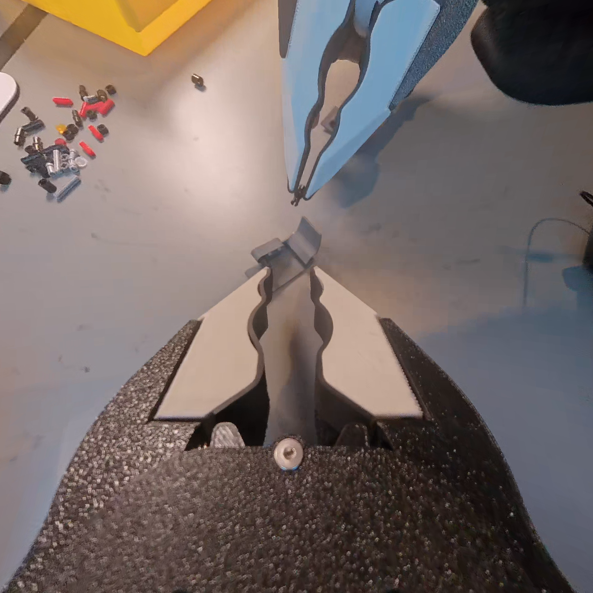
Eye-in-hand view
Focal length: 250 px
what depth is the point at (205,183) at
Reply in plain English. Roughly 20.2 cm from the viewpoint.
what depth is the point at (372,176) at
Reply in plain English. Roughly 20.0 cm from the viewpoint.
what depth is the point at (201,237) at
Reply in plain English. Roughly 18.7 cm from the viewpoint.
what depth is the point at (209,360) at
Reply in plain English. Roughly 7.8 cm from the viewpoint.
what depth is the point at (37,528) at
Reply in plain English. Roughly 13.5 cm from the viewpoint.
